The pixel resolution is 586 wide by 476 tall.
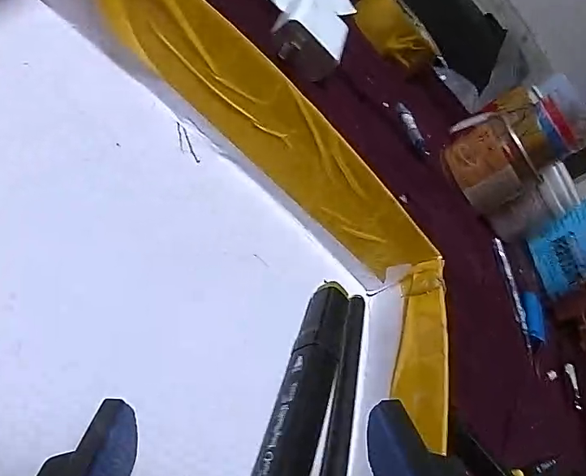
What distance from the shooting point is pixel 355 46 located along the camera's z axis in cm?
45.6

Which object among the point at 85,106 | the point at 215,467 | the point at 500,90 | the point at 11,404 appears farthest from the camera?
the point at 500,90

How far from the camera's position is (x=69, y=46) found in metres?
0.16

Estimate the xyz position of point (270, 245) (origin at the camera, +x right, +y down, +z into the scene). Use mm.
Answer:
(-9, 3, 196)

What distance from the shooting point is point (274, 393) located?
16.1 cm

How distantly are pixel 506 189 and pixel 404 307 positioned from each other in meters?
0.30

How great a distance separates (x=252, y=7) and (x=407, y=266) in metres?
0.21

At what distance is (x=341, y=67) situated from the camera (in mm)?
390

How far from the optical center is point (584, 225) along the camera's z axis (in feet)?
1.63

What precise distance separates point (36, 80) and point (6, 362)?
9.6 cm

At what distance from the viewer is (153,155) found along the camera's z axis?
0.17 metres

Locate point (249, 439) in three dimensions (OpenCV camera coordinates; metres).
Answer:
(-0.013, 0.061, 0.144)

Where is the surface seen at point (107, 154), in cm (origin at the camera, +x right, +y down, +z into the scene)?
(-6.0, -2.8, 15.5)

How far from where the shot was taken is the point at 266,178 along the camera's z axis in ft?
0.69

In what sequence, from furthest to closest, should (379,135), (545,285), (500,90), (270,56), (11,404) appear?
1. (500,90)
2. (545,285)
3. (379,135)
4. (270,56)
5. (11,404)

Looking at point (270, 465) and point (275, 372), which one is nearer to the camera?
point (270, 465)

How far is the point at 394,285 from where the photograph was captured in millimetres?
231

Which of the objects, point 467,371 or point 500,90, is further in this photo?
point 500,90

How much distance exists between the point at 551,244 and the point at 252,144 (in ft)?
1.47

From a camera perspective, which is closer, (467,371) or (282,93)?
(282,93)

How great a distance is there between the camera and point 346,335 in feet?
0.63

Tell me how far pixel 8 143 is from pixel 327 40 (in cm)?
24.2

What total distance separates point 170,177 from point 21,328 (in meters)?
0.08
